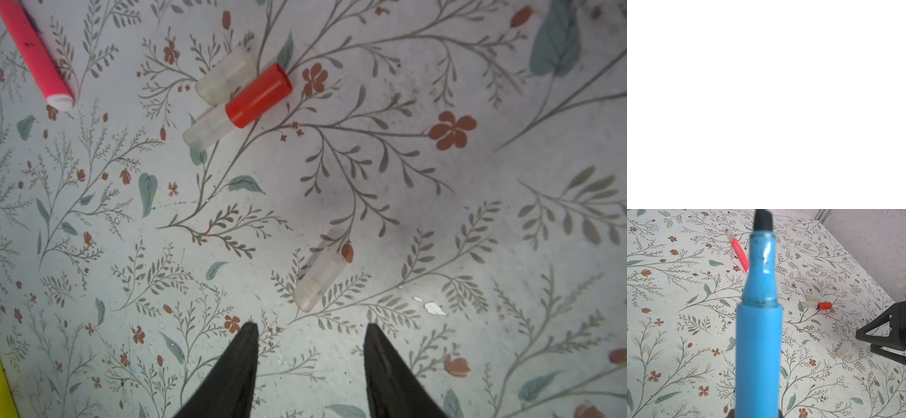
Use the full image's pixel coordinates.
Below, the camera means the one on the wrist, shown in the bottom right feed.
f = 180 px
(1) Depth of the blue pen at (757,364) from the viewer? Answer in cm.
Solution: 6
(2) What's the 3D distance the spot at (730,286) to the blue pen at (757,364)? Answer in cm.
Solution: 32
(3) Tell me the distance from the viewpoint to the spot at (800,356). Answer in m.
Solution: 0.33
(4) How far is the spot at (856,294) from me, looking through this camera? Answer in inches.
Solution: 21
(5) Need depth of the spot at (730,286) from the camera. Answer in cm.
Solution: 36
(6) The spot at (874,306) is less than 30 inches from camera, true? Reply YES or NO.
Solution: YES
